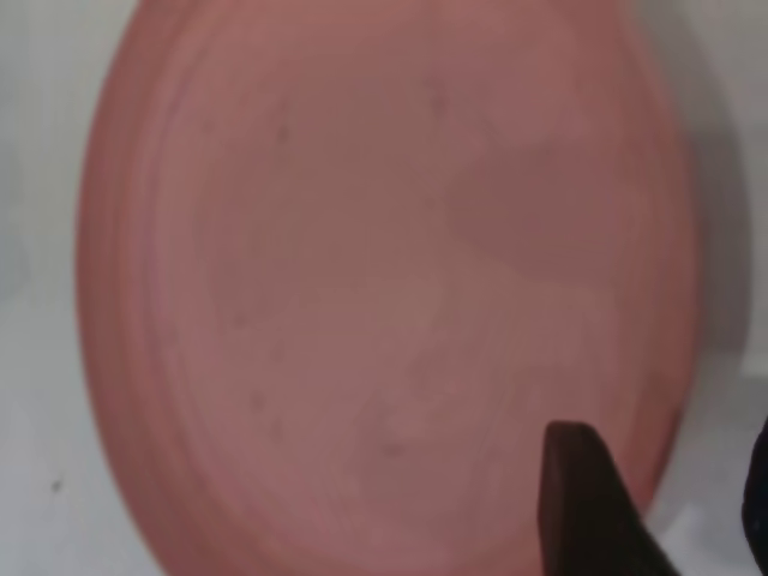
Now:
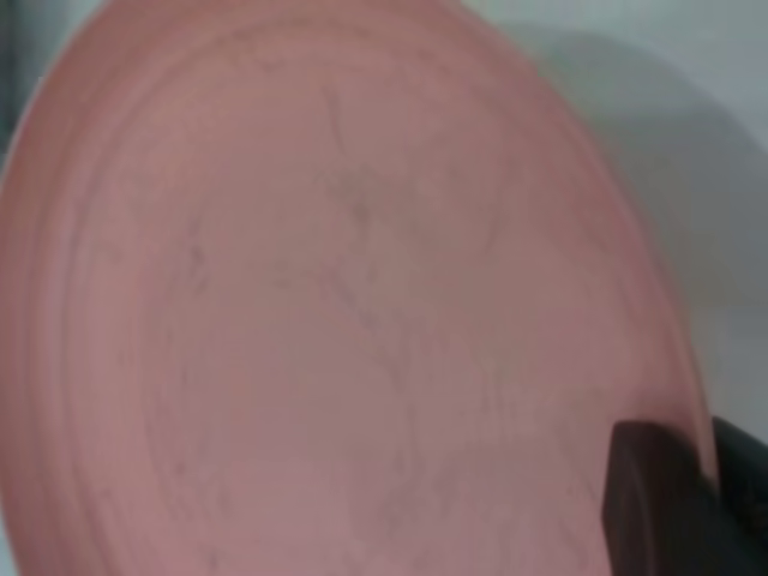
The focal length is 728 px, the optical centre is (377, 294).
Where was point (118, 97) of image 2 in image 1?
out of view
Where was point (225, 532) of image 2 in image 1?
out of view
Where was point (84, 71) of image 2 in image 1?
out of view
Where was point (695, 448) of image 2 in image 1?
on the gripper
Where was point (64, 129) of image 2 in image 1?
out of view
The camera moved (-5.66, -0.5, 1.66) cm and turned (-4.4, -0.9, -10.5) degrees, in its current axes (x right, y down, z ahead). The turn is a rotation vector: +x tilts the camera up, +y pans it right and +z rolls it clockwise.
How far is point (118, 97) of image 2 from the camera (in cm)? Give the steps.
In image 1: out of view, so can't triangulate
Depth by eye: about 21.6 cm
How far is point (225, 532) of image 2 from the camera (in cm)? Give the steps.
In image 1: out of view, so can't triangulate
Depth by eye: about 20.1 cm
